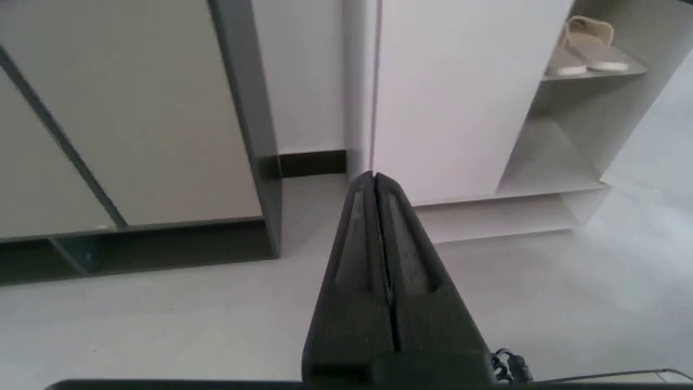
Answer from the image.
Let me know the depth of the spot at pixel (323, 165).
The distance from the camera to the spot at pixel (323, 165) is 104.1 cm.
Using depth, how far is the spot at pixel (154, 64) from the spot at pixel (546, 325)?
The spot at pixel (546, 325) lies at a distance from the spot at pixel (154, 64) of about 85.8 cm.
Is the spot at pixel (18, 293) less than 200 cm away from where the picture was taken? Answer yes or no.
Yes.
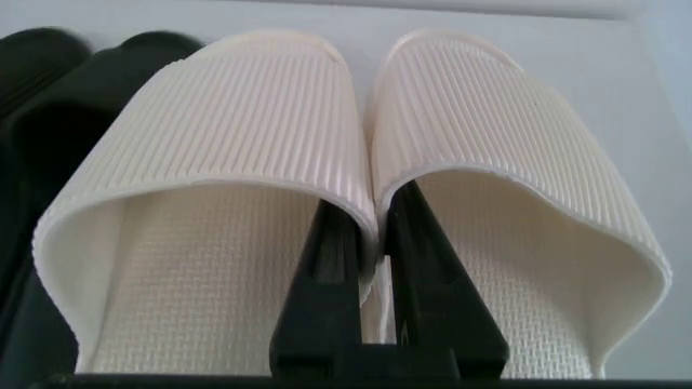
Let me know the depth of the spot at pixel (383, 27).
The distance from the camera to the spot at pixel (383, 27) is 30.4 cm.
Using depth, how far is the spot at pixel (141, 236) from the spot at pixel (233, 275)?
The spot at pixel (233, 275) lies at a distance from the spot at pixel (141, 236) of about 4.0 cm.
Is the spot at pixel (650, 184) less than 20 cm away from where the picture was taken? Answer yes or no.
No.
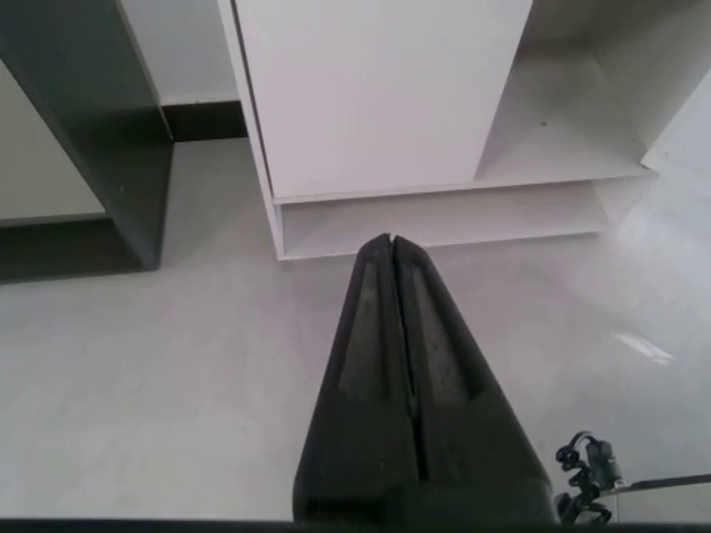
Let me know the depth of the spot at pixel (163, 302).
The distance from the camera to the spot at pixel (163, 302) is 75.3 cm.
Using depth, how far is the spot at pixel (92, 262) from the spot at pixel (224, 425)?
The spot at pixel (224, 425) lies at a distance from the spot at pixel (92, 262) of about 32.9 cm.
Is the spot at pixel (92, 262) less than 40 cm away from where the picture was taken? Answer yes or no.
No.
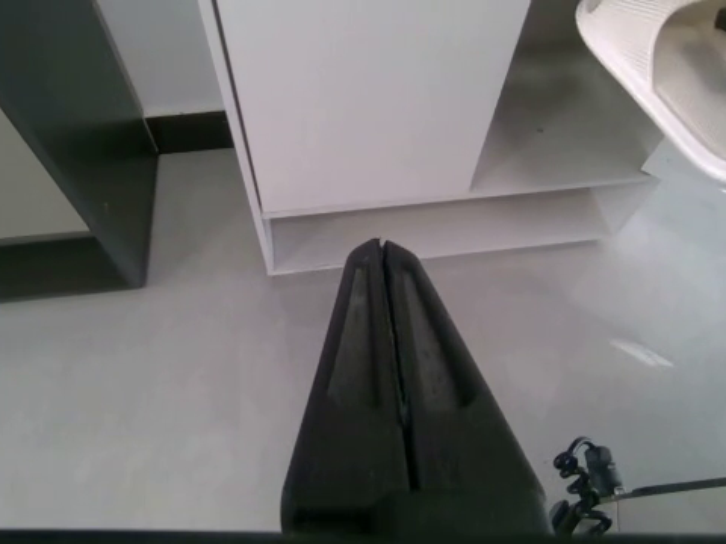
Let me know the depth of the spot at pixel (345, 191).
The distance from the camera to the spot at pixel (345, 191) is 63.3 cm.
Using depth, how far is the spot at pixel (495, 94) from the spot at pixel (209, 230)?
The spot at pixel (209, 230) lies at a distance from the spot at pixel (495, 94) of about 50.4 cm.
Is the spot at pixel (430, 89) less than 28 cm away from where the picture was taken? Answer yes or no.
No.
